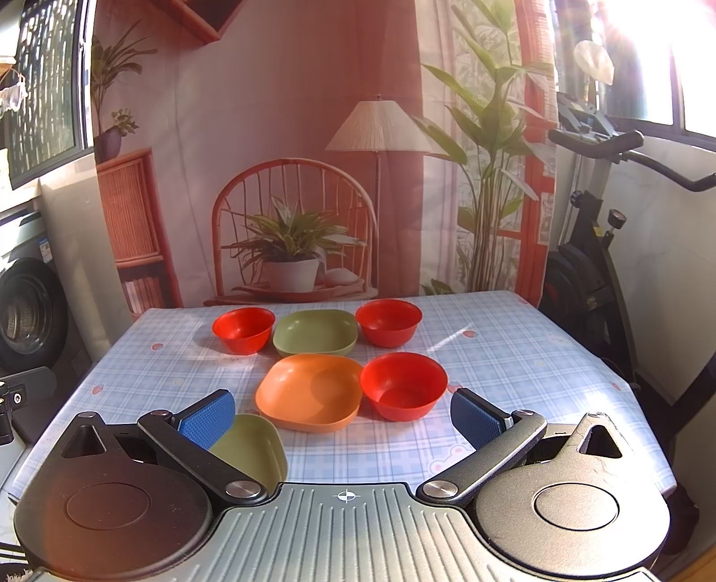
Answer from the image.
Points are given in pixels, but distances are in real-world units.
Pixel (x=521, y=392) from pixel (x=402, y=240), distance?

49.5 centimeters.

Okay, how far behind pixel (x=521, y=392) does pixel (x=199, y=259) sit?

36.5 centimeters.

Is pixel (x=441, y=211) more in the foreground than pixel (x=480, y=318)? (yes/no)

No.

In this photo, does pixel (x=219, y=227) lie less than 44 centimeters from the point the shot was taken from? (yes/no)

No.

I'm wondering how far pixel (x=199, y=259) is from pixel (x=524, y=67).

99.3 centimeters.

